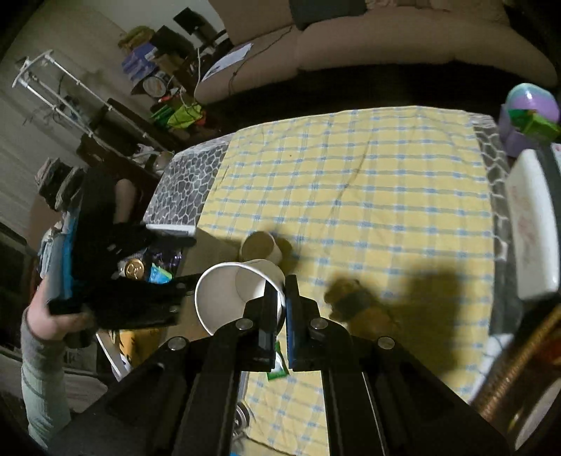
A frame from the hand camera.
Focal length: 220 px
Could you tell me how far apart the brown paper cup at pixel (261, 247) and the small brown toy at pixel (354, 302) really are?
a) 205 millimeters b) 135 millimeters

b

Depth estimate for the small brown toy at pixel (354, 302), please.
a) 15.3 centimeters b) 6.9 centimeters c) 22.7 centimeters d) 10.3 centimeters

c

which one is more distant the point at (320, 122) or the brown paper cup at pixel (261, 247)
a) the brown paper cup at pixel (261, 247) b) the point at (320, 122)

b

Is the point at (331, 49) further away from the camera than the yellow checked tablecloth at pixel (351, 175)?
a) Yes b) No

a

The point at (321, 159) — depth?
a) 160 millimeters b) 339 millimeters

b

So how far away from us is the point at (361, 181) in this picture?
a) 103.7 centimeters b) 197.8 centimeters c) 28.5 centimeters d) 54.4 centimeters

c

